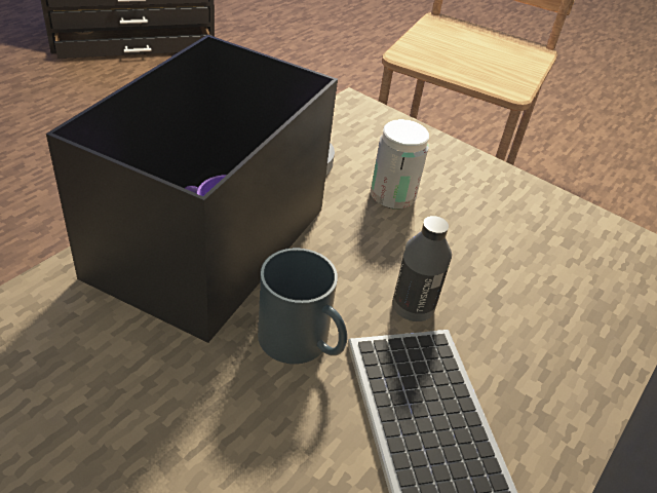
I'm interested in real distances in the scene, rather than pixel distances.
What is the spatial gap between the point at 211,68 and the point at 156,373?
1.427ft

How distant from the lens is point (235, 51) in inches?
35.48

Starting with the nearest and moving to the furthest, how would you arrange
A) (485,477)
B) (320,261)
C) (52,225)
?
(485,477)
(320,261)
(52,225)

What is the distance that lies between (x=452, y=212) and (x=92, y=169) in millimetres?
553

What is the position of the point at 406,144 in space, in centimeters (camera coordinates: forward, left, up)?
(94.3, -11.0, 14.5)

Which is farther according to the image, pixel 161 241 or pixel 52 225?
pixel 52 225

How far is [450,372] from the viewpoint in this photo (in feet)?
2.564

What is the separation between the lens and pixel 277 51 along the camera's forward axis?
283.2 cm

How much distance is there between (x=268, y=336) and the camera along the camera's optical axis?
0.772m

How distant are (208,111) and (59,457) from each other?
1.724 feet

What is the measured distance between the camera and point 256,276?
33.83 inches

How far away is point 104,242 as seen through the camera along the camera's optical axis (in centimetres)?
77.4

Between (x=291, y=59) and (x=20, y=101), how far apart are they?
3.509 feet

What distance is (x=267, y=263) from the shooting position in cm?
75.8

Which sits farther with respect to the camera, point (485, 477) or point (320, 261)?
point (320, 261)

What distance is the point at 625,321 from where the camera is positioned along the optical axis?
89.7 cm

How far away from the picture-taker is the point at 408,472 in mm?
681

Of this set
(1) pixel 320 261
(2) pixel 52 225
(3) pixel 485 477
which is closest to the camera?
(3) pixel 485 477

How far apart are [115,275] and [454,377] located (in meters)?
0.423

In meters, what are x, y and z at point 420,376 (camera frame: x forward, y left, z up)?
(0.773, -0.107, -0.151)

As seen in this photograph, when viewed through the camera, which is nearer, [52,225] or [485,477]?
[485,477]

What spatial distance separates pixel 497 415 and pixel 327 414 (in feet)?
0.644

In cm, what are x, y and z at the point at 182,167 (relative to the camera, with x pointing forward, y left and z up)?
(97.5, 21.5, 11.5)
